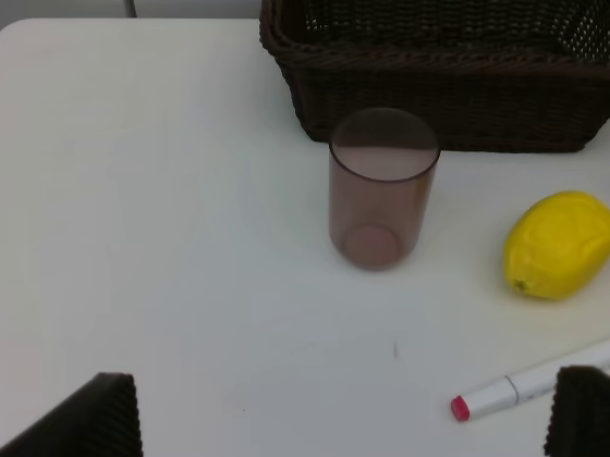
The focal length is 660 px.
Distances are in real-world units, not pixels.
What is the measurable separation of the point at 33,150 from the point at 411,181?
1.039ft

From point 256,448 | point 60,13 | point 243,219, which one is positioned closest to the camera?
point 256,448

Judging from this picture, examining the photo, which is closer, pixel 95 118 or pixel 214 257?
pixel 214 257

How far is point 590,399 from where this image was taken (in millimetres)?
104

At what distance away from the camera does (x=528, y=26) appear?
1.970 ft

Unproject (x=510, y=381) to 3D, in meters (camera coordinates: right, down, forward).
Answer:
(0.122, 0.091, 0.390)

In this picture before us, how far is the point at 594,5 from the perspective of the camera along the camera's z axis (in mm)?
547

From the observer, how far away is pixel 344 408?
38.8cm

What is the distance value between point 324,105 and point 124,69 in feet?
0.69

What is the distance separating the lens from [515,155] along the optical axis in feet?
1.74

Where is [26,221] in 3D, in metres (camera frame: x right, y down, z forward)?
(-0.199, -0.005, 0.484)

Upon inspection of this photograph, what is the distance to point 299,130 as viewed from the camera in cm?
55.0

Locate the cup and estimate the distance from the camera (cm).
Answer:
(383, 187), 37.9 cm

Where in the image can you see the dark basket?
(462, 53)

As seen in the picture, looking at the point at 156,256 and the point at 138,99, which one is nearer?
the point at 156,256

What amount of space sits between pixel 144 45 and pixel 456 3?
28.9 centimetres

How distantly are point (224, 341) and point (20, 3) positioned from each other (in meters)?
0.46

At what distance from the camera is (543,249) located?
40.4 cm

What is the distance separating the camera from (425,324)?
0.43m
